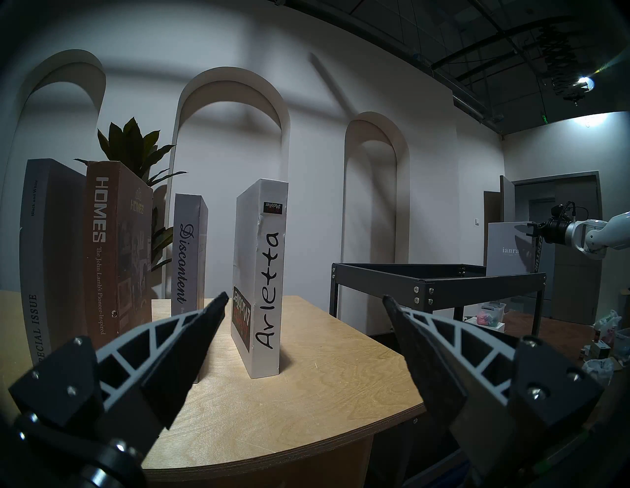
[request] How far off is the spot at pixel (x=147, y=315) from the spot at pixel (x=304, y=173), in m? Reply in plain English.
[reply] Going straight from the spot at pixel (x=304, y=173) to the spot at pixel (x=147, y=315) covers 1.60 m.
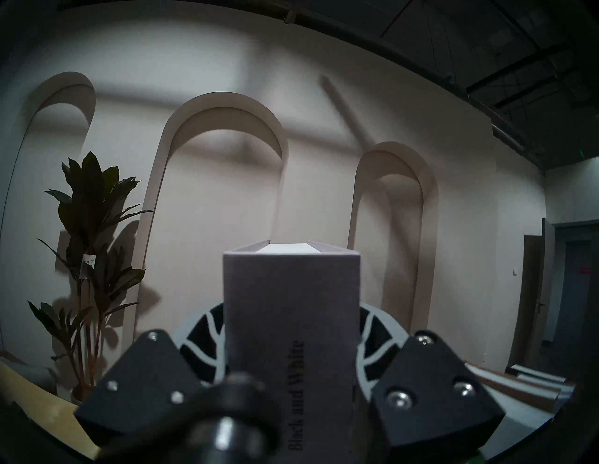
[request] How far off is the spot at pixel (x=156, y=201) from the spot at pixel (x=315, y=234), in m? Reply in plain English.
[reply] Going straight from the spot at pixel (x=315, y=234) to the spot at pixel (x=156, y=201) covers 1.07 m.
